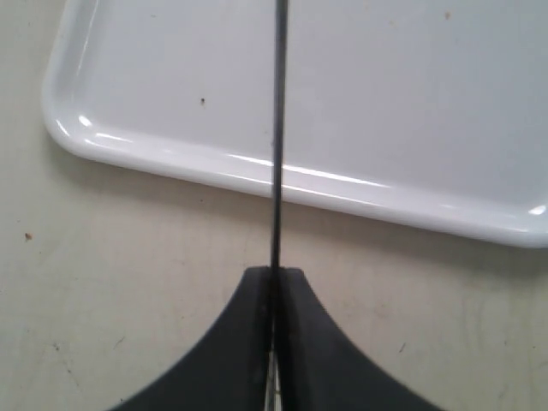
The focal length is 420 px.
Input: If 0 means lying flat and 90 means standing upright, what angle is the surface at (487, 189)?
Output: around 0 deg
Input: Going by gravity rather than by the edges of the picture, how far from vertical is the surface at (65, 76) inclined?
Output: around 59 deg
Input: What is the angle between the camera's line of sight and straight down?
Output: around 6 deg
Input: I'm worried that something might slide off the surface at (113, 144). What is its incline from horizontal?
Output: around 33 deg
